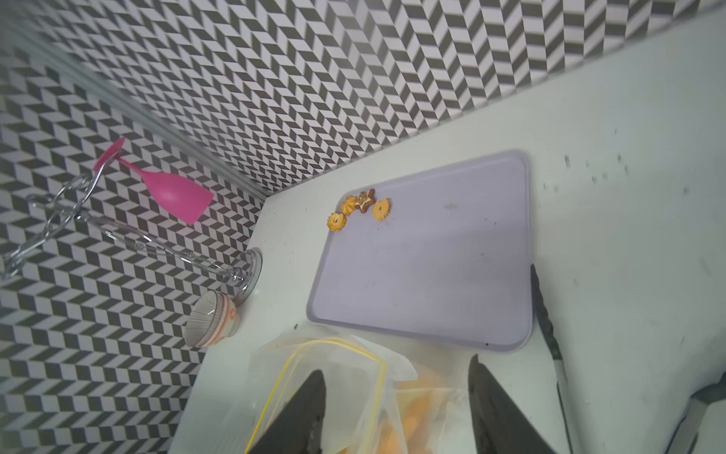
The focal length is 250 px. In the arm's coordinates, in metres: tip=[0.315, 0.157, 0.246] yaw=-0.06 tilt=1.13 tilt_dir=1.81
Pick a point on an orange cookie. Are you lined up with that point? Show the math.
Orange cookie: at (381, 207)
Going straight down, the gripper lands at: (492, 400)
Error right in the picture ≈ -0.119 m
Error up in the picture ≈ 0.277 m
Picture right, in the arm's axes = (cos(yaw), sin(yaw)) = (cos(-0.06), sin(-0.06)) = (0.998, -0.060)
Picture up, in the arm's axes = (-sin(yaw), cos(yaw)) = (0.060, 0.998)
Move = error right × picture right + error up × picture up = -0.119 × (0.998, -0.060) + 0.277 × (0.060, 0.998) = (-0.102, 0.284) m
New position = tip + move = (0.315, 0.157) + (-0.102, 0.284) = (0.213, 0.441) m
Distance to move = √((-0.102)² + 0.284²) = 0.302 m
Lined up (within 0.02 m)? 0.302 ≥ 0.02, so no
